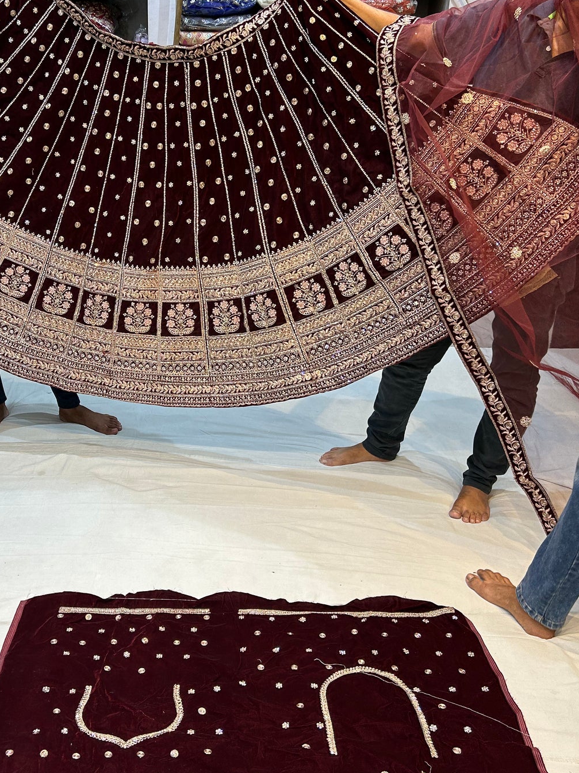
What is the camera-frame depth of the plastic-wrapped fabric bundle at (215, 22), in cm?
302.0
